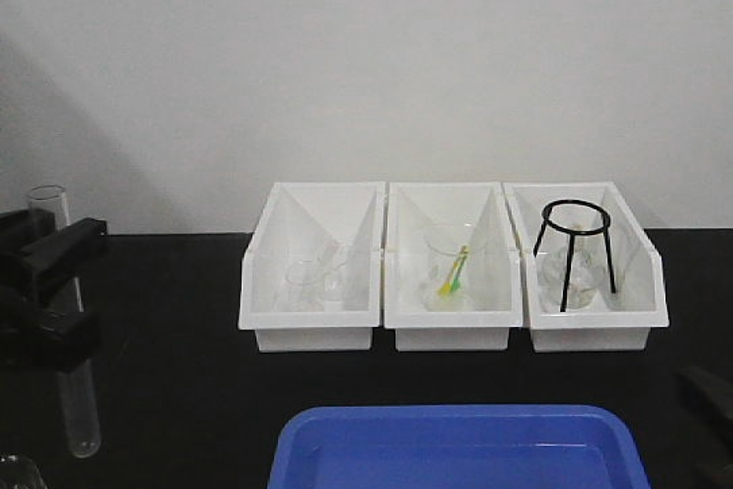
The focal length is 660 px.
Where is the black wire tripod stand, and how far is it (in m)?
(562, 201), 0.914 m
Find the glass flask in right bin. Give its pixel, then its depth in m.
(586, 287), 0.853 m
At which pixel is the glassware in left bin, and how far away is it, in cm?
(309, 284), 85.7 cm
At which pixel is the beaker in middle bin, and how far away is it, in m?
(448, 255), 0.937 m
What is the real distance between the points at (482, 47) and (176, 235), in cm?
54.2
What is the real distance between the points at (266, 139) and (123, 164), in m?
0.22
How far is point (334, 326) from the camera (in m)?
0.74
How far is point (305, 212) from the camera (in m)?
0.92
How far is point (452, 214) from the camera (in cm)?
92.5
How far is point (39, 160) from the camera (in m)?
0.96
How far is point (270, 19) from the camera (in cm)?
88.1
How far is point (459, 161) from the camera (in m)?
0.97
